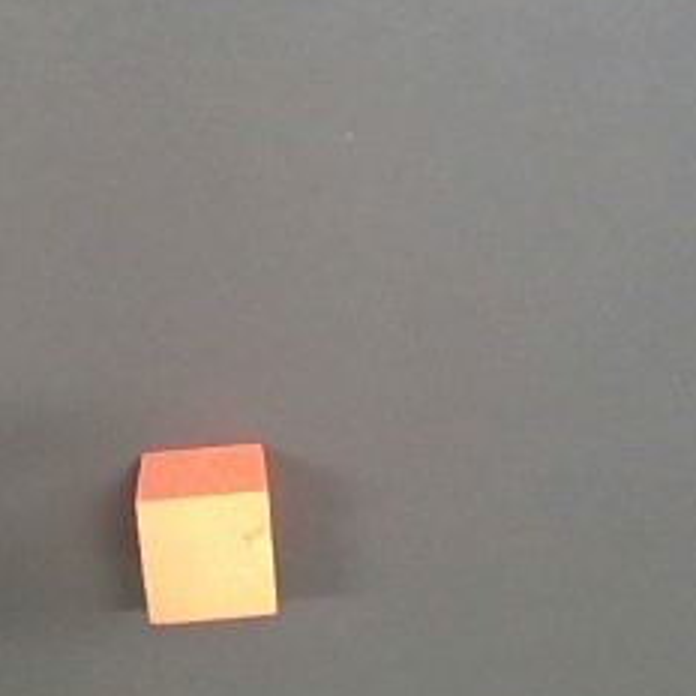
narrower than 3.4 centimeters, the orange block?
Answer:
No
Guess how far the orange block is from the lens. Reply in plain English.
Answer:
The camera sees the orange block at a depth of 52.7 centimeters.
